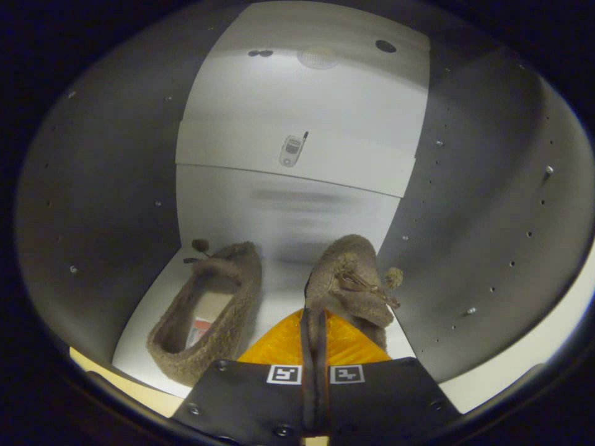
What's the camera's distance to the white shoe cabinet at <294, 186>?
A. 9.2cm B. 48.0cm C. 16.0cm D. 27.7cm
D
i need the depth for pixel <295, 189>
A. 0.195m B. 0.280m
B
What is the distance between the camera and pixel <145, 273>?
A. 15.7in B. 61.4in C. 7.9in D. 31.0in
C
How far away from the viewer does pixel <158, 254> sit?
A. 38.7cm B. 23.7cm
B
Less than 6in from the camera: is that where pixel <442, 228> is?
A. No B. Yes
A
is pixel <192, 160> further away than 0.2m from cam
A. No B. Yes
B
